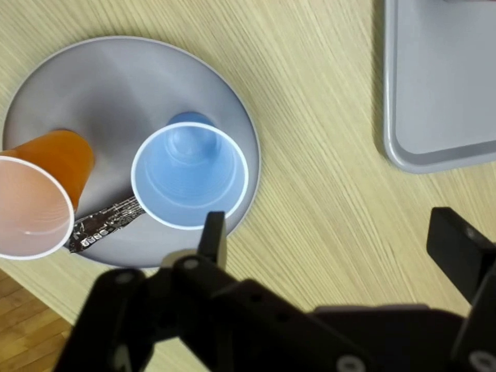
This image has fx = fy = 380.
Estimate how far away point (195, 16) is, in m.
0.365
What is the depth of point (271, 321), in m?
0.082
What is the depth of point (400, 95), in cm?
42.2
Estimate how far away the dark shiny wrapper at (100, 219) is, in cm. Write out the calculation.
Physical size ≈ 2.8 cm
Opposite edges: (96, 212), (108, 234)
Size in the image = √((108 - 96)² + (234 - 212)²) = 25 px
Depth = focal length × physical size / size in the image = 380 × 2.8 / 25 = 42.6 cm
